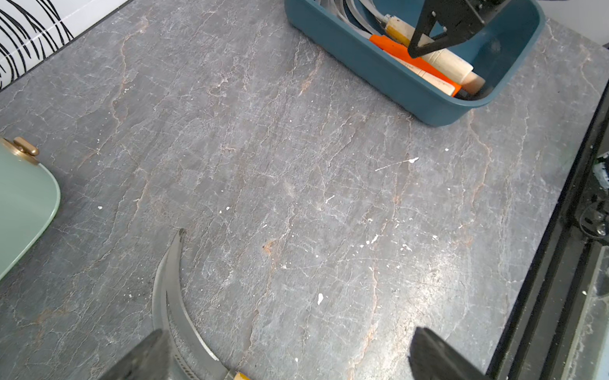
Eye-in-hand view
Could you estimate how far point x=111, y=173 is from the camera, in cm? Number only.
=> 32.7
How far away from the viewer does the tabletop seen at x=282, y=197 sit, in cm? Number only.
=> 34.2
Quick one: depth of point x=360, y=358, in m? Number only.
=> 0.292
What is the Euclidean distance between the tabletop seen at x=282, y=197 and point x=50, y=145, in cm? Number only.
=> 31.8
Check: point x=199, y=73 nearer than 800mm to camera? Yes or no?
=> yes
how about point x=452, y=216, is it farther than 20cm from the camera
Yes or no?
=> yes
